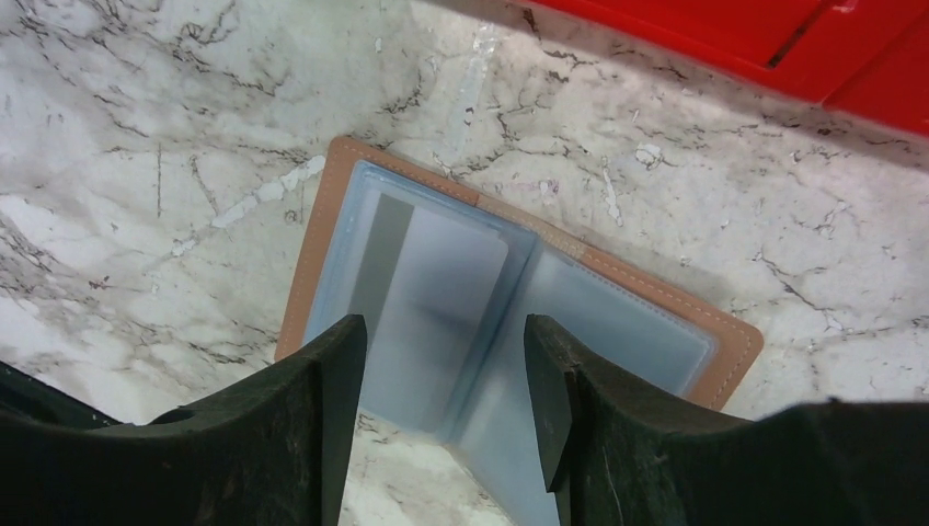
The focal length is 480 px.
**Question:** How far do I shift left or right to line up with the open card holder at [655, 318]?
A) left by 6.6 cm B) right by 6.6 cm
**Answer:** B

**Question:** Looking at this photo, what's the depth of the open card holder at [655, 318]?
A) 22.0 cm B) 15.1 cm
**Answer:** B

